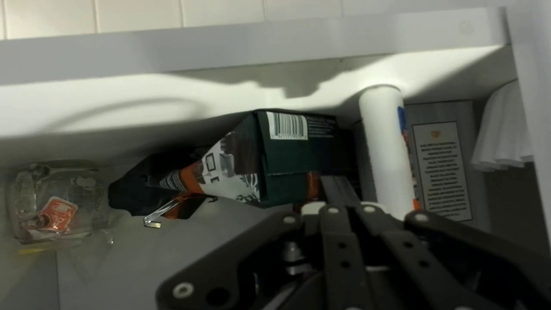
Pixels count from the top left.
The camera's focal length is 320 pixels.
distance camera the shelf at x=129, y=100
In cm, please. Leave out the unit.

15.7

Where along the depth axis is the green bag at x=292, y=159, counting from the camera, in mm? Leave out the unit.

221

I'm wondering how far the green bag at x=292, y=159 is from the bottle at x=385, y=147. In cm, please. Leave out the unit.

6.3

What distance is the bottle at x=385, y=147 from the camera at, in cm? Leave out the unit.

19.0

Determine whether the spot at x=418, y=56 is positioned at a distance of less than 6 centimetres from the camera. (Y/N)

N

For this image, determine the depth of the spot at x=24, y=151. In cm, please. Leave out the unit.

24.2

